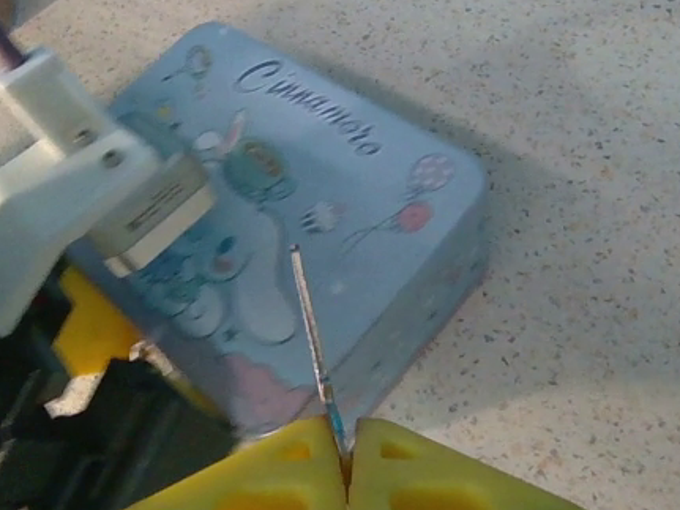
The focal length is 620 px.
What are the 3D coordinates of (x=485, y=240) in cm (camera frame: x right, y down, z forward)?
(6.0, -0.6, 25.6)

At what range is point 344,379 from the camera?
0.218 meters

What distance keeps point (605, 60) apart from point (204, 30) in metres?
0.209

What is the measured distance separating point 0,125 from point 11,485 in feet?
1.070

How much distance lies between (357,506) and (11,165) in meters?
0.174

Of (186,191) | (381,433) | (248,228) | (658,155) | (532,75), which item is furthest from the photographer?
(532,75)

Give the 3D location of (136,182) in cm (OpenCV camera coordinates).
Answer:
(-6.3, -2.2, 18.9)

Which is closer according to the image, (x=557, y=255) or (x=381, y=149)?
(x=381, y=149)

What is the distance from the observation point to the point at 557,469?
24.5 cm

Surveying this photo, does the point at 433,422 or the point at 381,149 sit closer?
the point at 381,149

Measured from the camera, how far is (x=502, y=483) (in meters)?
0.072

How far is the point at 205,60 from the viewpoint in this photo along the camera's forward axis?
282mm

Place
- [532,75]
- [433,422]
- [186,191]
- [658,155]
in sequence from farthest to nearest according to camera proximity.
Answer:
[532,75] > [658,155] > [433,422] > [186,191]

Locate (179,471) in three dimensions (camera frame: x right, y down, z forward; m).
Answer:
(-0.050, 0.067, 0.194)

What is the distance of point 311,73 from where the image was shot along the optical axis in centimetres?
26.5

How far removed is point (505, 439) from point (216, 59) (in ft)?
0.685

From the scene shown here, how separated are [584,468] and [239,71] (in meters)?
0.219

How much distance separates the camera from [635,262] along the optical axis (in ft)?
0.894

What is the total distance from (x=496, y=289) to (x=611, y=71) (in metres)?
0.138

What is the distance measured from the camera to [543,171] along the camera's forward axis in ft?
0.994

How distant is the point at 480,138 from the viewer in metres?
0.321

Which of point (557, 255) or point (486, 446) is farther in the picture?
point (557, 255)

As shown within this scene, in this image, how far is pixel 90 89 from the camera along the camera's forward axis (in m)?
0.413
